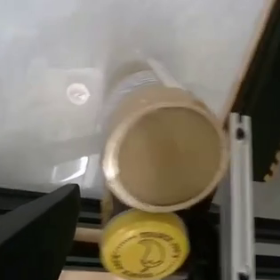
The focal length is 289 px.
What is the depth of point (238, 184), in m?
0.235
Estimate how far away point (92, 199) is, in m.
0.266
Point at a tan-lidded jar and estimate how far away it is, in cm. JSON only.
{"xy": [161, 155], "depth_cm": 12.9}
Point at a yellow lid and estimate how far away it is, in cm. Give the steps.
Position in the image: (145, 243)
Edge pixels: (99, 244), (188, 244)
Size in pixels = 188 - 99 = 89 px
Real size ~ 4.9 cm
Distance from the camera = focal length * real size / size in pixels = 289 * 4.9 / 89 = 15.9 cm
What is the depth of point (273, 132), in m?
1.257
